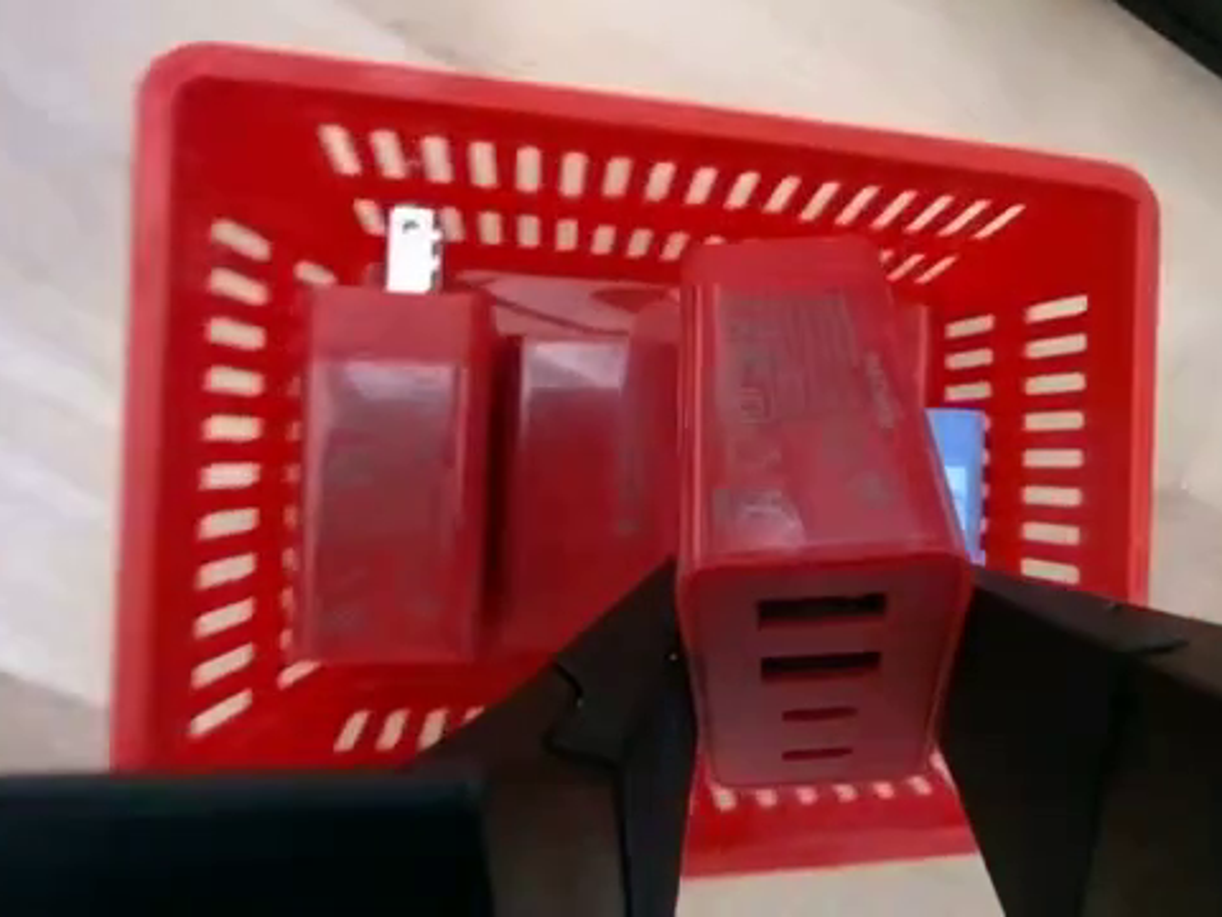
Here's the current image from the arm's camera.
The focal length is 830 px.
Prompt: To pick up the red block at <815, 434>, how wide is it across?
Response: Around 2.5 cm, I'd say.

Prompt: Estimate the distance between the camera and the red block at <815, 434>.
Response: Its depth is about 8.3 cm.

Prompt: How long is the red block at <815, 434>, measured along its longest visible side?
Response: 6.8 cm, roughly.

